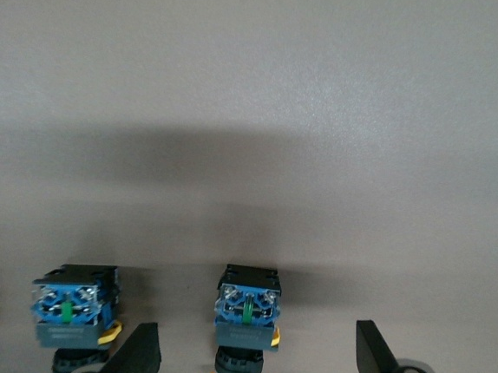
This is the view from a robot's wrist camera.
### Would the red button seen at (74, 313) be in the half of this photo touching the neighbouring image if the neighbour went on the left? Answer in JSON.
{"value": "yes"}

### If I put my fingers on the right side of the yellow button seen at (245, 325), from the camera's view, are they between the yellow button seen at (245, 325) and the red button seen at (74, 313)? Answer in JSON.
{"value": "no"}

